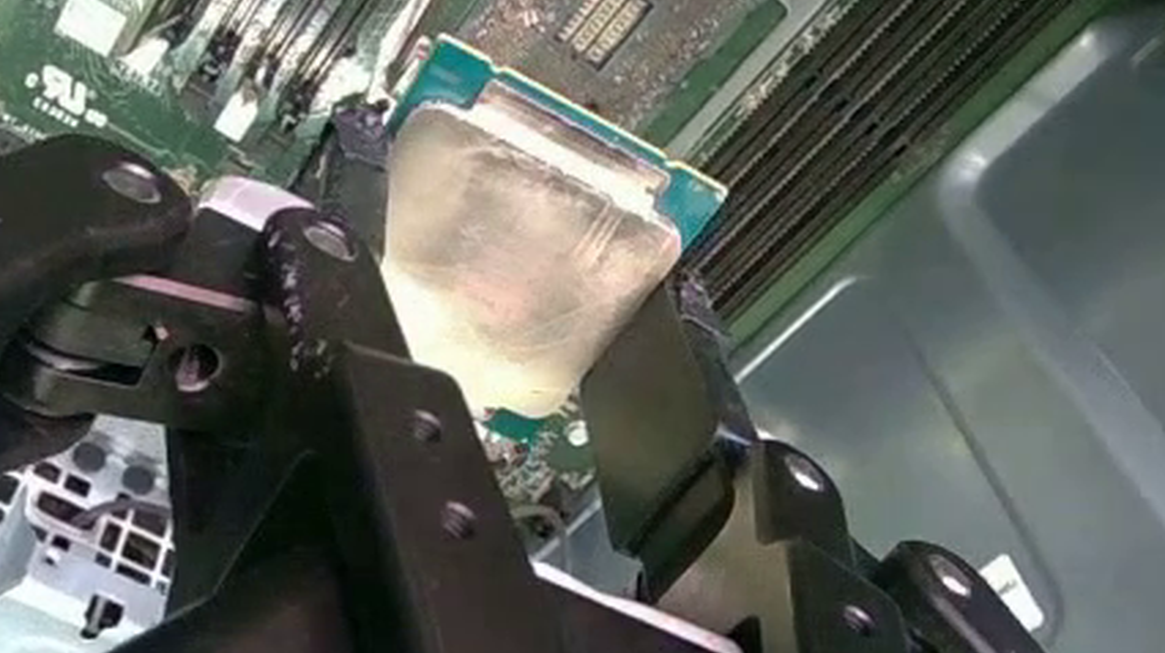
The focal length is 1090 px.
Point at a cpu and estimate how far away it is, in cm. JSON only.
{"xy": [526, 266], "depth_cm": 14.8}
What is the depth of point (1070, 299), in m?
0.216
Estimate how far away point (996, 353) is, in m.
0.224
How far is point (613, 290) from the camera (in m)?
0.150
